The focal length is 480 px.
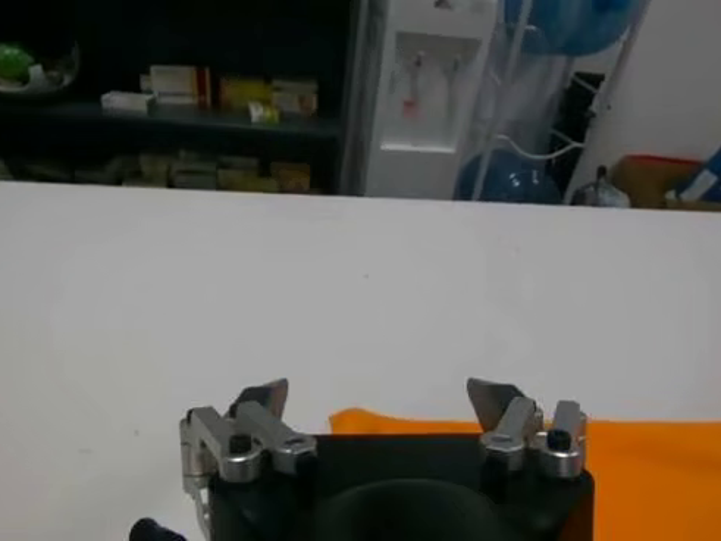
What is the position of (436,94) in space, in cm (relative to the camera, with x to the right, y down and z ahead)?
(21.9, -50.3, 138.8)

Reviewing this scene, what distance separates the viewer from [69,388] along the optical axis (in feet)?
0.82

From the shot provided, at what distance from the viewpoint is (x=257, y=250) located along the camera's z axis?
0.37 m

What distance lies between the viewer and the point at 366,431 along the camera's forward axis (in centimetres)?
24.8

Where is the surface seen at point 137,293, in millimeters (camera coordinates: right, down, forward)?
(-147, 15, 316)

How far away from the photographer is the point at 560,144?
1.73 meters

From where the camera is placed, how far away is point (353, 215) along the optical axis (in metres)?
0.43

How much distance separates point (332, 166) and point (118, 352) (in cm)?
149.3

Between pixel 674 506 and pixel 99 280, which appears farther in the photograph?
pixel 99 280

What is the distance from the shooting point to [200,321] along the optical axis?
0.30 m

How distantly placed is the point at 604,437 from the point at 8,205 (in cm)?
45.4

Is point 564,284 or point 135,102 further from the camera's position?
point 135,102

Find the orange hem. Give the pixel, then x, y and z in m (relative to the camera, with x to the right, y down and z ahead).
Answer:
(709, 457), at (0.191, 0.102, 0.260)

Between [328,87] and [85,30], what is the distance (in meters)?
0.76

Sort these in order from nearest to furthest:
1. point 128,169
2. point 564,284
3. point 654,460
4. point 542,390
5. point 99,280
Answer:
point 654,460, point 542,390, point 99,280, point 564,284, point 128,169

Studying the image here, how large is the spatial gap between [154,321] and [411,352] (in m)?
0.16

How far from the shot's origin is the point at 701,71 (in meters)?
1.78

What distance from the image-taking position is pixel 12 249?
338 millimetres
